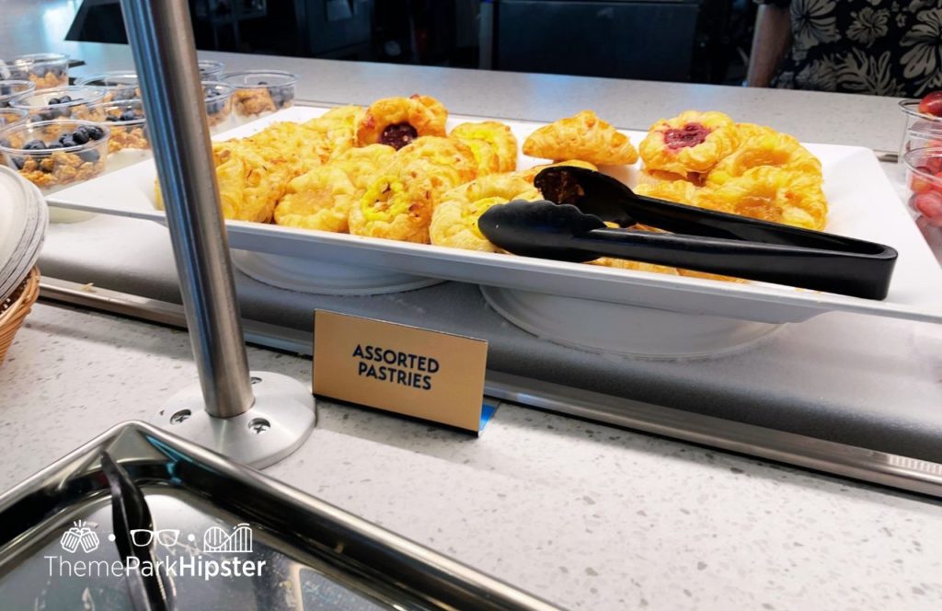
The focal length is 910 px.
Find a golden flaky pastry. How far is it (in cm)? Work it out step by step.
Pixel: (771, 197)
Edges: (699, 191), (826, 201)
Apparent size = sqrt((826 - 699)^2 + (201 - 191)^2) = 127 px
Physical size ≈ 8.4 cm
Distance = focal length * physical size / apparent size = 910 * 8.4 / 127 = 60.2 cm
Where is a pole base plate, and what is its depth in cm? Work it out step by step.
Pixel: (248, 428)
Edges: (151, 422), (316, 417)
Apparent size = sqrt((316 - 151)^2 + (422 - 417)^2) = 165 px
Physical size ≈ 8.7 cm
Distance = focal length * physical size / apparent size = 910 * 8.7 / 165 = 48.0 cm
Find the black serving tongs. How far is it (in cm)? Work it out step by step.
Pixel: (687, 236)
Edges: (483, 214), (890, 270)
Apparent size = sqrt((890 - 483)^2 + (270 - 214)^2) = 411 px
Physical size ≈ 22.5 cm
Distance = focal length * physical size / apparent size = 910 * 22.5 / 411 = 49.8 cm
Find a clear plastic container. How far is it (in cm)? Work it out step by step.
Pixel: (63, 104)
Edges: (10, 105), (102, 99)
Apparent size = sqrt((102 - 10)^2 + (105 - 99)^2) = 92 px
Physical size ≈ 8.1 cm
Distance = focal length * physical size / apparent size = 910 * 8.1 / 92 = 80.1 cm
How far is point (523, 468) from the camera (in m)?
0.466
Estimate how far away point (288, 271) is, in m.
0.598
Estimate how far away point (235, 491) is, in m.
0.418
